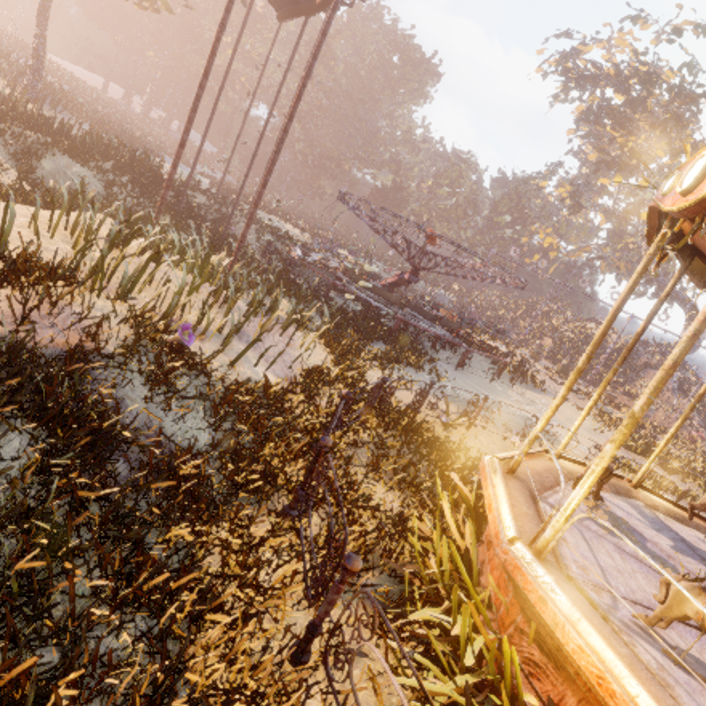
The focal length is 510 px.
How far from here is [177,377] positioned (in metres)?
7.00

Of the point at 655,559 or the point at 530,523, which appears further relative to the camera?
the point at 655,559

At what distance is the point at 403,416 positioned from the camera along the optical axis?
33.1ft

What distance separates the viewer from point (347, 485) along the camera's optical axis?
26.2 ft

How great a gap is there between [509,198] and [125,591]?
79.8 m

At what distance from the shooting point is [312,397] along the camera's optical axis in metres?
10.1

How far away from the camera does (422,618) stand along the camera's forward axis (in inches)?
209

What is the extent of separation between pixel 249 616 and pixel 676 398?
47072 mm

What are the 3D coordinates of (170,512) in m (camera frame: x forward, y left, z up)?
(4.83, 1.78, -1.57)

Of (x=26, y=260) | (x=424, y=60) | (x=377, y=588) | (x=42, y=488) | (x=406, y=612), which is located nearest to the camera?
(x=42, y=488)

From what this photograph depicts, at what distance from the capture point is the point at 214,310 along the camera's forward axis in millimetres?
11022

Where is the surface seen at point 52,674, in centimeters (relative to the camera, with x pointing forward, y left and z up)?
(289, 181, -194)

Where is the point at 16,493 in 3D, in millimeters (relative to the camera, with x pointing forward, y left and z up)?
(4017, 2759, -1160)

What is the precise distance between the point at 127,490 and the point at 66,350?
6.93 feet

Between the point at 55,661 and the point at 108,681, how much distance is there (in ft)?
1.50

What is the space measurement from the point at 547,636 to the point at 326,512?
10.9 feet

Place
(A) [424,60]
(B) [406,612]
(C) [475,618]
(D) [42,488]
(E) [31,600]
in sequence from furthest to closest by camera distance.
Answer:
(A) [424,60] > (B) [406,612] > (C) [475,618] > (D) [42,488] > (E) [31,600]

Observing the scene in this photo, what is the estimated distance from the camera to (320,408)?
908 centimetres

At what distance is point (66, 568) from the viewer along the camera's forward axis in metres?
3.76

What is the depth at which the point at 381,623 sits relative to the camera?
5322 millimetres

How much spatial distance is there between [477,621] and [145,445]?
3.73 metres

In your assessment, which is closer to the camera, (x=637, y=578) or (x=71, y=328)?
(x=637, y=578)

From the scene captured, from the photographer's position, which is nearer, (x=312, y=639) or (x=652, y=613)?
(x=312, y=639)
